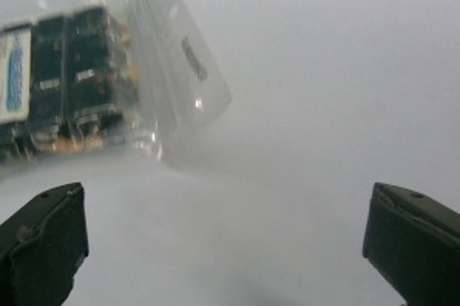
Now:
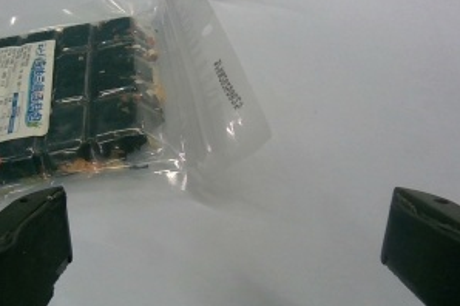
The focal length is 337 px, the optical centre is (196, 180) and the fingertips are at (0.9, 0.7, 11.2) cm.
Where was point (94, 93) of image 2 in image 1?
[71, 78]
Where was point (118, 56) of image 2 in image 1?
[92, 43]
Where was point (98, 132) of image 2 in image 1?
[75, 113]
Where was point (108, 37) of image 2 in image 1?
[82, 27]
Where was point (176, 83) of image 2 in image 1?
[148, 64]
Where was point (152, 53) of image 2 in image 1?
[124, 39]
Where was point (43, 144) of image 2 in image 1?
[25, 127]
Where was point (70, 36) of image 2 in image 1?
[45, 28]
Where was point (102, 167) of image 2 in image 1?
[82, 145]
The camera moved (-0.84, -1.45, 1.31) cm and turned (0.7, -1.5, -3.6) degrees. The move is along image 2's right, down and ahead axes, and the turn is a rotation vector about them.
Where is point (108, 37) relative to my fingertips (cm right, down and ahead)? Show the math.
Match in image 1: (82, 27)
Lens distortion: small, but the parallax is too slight for a reliable depth
Depth by eye ≈ 23.0 cm
Right of the camera = (x - centre x) * depth / focal length = (108 - 196) * 23.0 / 337 = -6.0 cm
Down from the camera = (y - centre y) * depth / focal length = (37 - 180) * 23.0 / 337 = -9.8 cm
From the fingertips = (right, down, depth) - fingertips = (-6.0, -9.8, 23.0) - (0.9, 0.7, 11.2) = (-6.9, -10.5, 11.8) cm
Between the fingers? no
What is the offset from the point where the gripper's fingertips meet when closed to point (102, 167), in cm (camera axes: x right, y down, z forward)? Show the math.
Match in image 1: (82, 145)
Lens distortion: small
Corrected for the turn = (82, 145) rotated by (-0.7, 1.5, 3.6) degrees = (94, 143)
Shift in y = 143 - 167 = -24 px
Pixels from centre = 143 - 180 = -37 px
Depth = (focal length * move down - pixels from centre * move ahead) / shift = (337 * (-1.45) - (-37) * 1.31) / (-24) = (-488.65 - (-48.47)) / (-24) = -440.18 / (-24) = 18.3 cm
Right of the camera = (x - centre x) * depth / focal length = (102 - 196) * 18.3 / 337 = -5.1 cm
Down from the camera = (y - centre y) * depth / focal length = (167 - 180) * 18.3 / 337 = -0.7 cm
From the fingertips = (right, down, depth) - fingertips = (-5.1, -0.7, 18.3) - (0.9, 0.7, 11.2) = (-6.0, -1.4, 7.1) cm
Between the fingers? no
